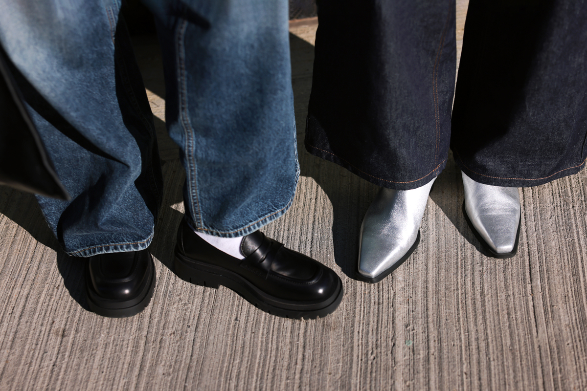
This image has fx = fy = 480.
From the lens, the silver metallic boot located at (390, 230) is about 79 cm away.
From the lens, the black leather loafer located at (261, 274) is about 72 cm away.
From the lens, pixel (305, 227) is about 87 cm away.
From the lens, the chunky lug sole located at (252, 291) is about 74 cm away.
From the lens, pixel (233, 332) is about 73 cm away.
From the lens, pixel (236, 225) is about 65 cm away.
